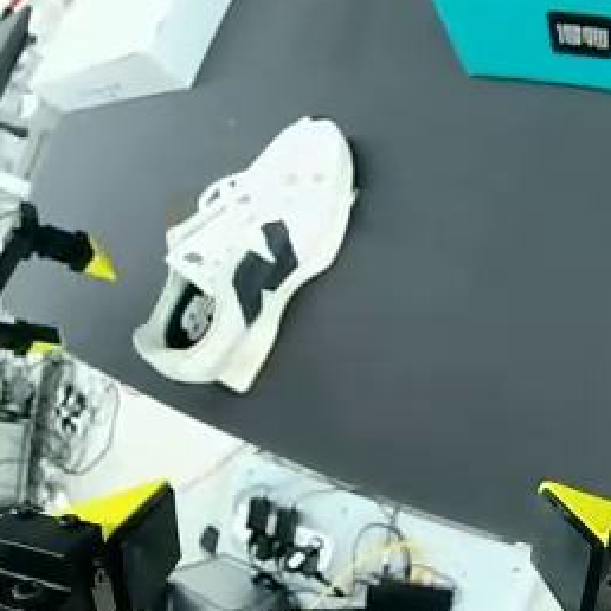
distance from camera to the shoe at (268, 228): 43.8 cm
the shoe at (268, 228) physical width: 12.3 cm
